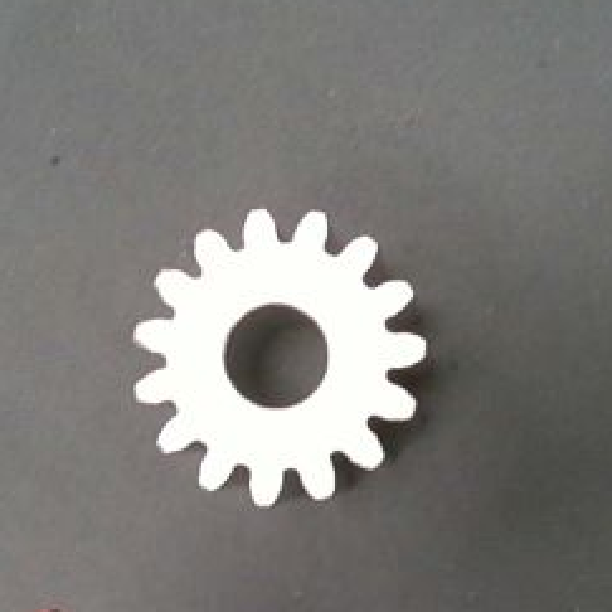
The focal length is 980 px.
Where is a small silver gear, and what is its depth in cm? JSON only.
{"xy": [298, 273], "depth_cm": 14.1}
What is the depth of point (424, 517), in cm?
16.0
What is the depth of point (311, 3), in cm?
16.5
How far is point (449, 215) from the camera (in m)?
0.162
